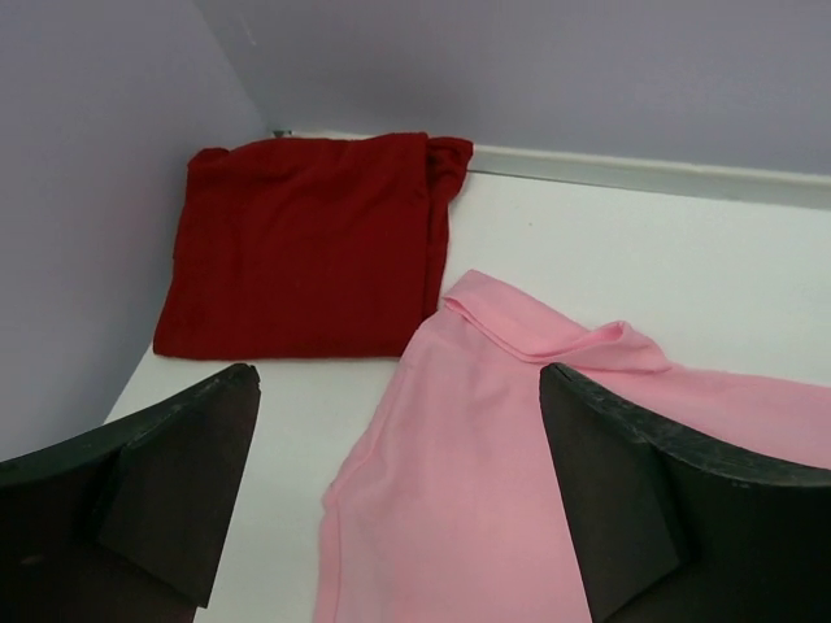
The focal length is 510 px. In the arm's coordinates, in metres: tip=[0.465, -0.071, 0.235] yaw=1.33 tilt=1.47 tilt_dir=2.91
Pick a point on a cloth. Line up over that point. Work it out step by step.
Cloth: pixel (309, 253)
Going straight down, the gripper lands at: (470, 520)
Offset right in the picture ≈ -0.118 m
Offset up in the picture ≈ 0.211 m
Picture right, in the arm's axes = (cos(yaw), sin(yaw)) = (cos(1.33), sin(1.33)) = (0.238, 0.971)
Picture up, in the arm's axes = (-sin(yaw), cos(yaw)) = (-0.971, 0.238)
Move = offset right · picture right + offset up · picture up = -0.118 · (0.238, 0.971) + 0.211 · (-0.971, 0.238) = (-0.233, -0.064) m
Target = tip + move = (0.465, -0.071) + (-0.233, -0.064) = (0.232, -0.135) m
Distance to move = √((-0.233)² + (-0.064)²) = 0.242 m
Lined up before moving (within 0.02 m)? 0.242 ≥ 0.02, so no
